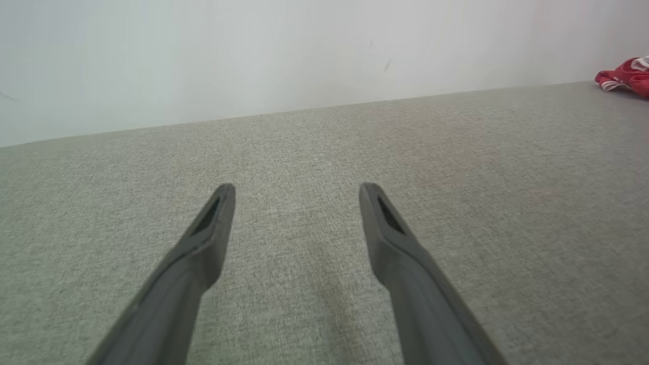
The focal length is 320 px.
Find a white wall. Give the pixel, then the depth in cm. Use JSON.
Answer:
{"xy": [268, 24], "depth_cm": 40.6}

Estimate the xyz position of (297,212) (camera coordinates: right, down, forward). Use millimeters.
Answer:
(-16, 17, 176)

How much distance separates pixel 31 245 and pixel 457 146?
0.281m

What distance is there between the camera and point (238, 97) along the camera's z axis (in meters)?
0.442

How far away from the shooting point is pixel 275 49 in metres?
0.426

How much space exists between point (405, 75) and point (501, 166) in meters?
0.330

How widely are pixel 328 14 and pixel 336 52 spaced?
0.055 meters

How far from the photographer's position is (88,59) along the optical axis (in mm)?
355

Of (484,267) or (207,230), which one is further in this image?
(484,267)

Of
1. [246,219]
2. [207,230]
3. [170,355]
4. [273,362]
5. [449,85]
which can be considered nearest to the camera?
[170,355]

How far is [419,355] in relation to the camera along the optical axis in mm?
64

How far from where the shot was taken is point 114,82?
1.242 feet

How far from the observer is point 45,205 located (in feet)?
0.579

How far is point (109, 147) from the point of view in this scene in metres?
0.245

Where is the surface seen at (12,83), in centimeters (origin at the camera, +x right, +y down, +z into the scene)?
(-39.6, -12.5, 33.9)

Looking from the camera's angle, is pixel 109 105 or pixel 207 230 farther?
pixel 109 105

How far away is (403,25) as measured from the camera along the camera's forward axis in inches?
18.38

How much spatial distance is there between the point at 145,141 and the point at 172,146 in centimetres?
3.3
